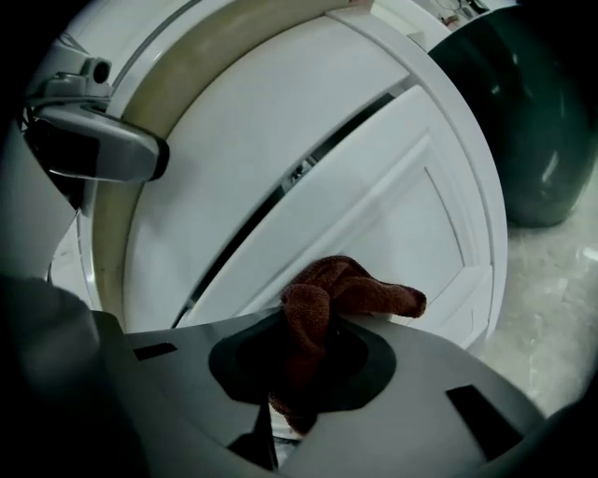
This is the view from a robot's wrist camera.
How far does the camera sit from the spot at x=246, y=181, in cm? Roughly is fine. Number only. 8
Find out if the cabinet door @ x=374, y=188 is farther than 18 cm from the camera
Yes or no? No.
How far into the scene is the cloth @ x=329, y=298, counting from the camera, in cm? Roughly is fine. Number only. 9
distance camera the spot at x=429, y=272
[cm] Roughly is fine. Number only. 10
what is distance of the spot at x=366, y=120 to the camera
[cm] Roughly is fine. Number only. 7
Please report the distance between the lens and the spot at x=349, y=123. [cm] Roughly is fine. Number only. 7
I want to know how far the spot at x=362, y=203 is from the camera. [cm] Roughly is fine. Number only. 8
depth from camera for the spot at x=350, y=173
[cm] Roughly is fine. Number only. 7
